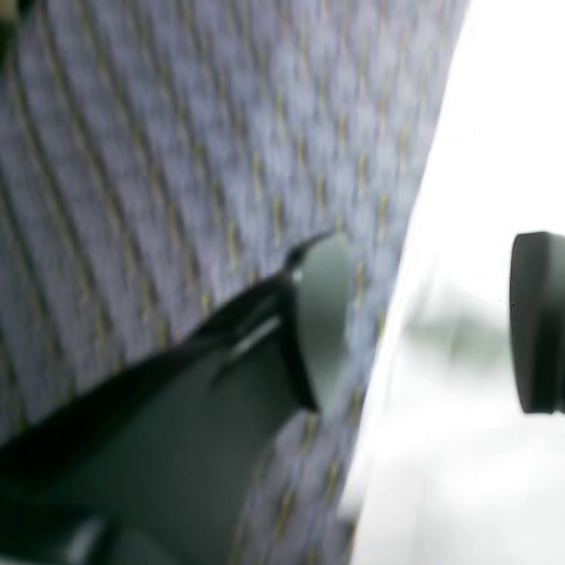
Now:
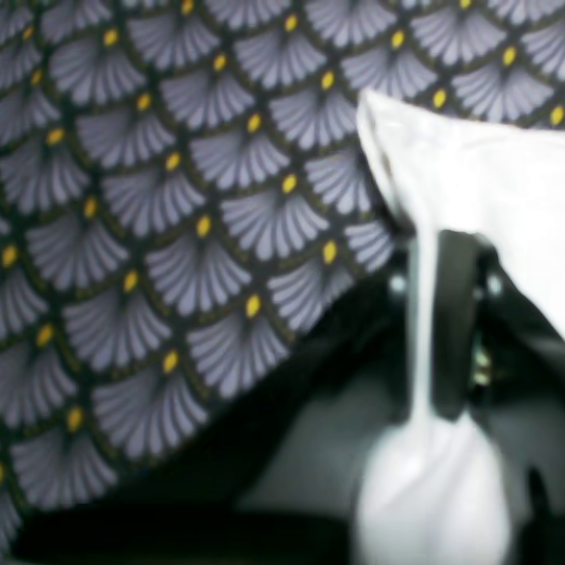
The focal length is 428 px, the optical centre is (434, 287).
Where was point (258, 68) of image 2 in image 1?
out of view
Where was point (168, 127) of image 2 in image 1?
out of view
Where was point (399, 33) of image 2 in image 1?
out of view
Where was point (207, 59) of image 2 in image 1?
out of view
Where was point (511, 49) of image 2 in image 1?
out of view
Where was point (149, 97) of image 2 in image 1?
out of view
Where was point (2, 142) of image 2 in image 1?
out of view
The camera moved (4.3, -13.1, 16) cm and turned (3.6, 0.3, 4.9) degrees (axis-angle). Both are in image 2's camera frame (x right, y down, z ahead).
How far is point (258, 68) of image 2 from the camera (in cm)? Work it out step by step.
Match in image 1: out of view, so can't triangulate
Depth ≈ 14.6 cm
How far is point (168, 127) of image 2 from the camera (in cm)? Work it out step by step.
Match in image 1: out of view, so can't triangulate
Depth ≈ 14.1 cm
